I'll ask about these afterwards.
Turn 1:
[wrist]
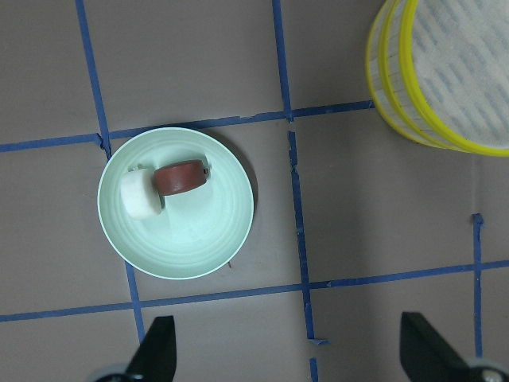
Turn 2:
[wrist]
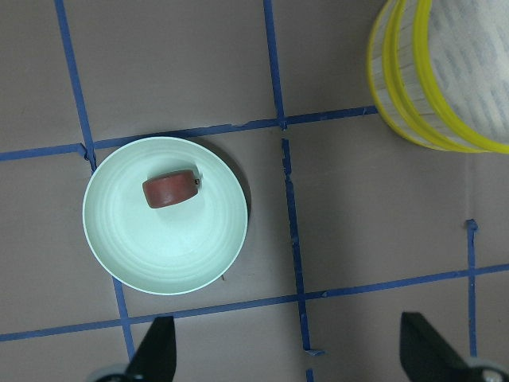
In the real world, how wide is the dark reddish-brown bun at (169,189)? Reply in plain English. The real width of the dark reddish-brown bun at (169,189) is roughly 3.7 cm.
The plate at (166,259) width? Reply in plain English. The real-world width of the plate at (166,259) is close to 20.1 cm.
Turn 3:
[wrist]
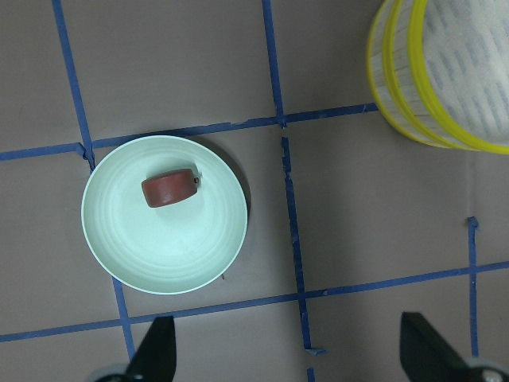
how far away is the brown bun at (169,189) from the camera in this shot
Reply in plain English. From where the picture was taken, the brown bun at (169,189) is about 42.5 cm away.
